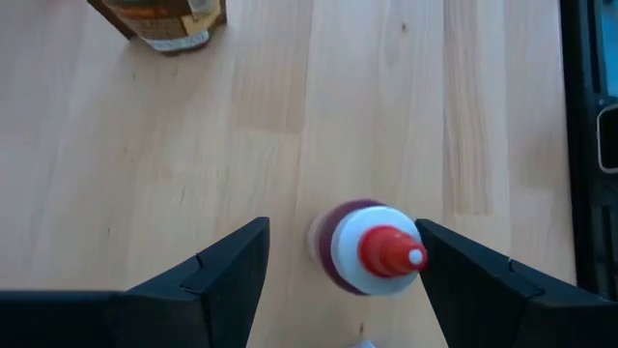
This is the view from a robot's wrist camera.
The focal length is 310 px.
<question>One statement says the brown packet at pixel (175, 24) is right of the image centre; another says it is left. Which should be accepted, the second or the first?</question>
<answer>the second</answer>
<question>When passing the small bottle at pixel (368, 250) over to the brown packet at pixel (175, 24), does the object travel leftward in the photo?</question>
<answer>yes</answer>
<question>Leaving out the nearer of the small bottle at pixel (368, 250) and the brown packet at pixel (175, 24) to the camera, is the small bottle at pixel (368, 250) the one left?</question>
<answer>no</answer>
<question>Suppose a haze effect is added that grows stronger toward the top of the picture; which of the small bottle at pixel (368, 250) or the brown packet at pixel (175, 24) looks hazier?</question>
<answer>the brown packet</answer>
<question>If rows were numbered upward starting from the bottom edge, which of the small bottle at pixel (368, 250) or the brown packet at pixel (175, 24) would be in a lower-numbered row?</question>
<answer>the small bottle</answer>
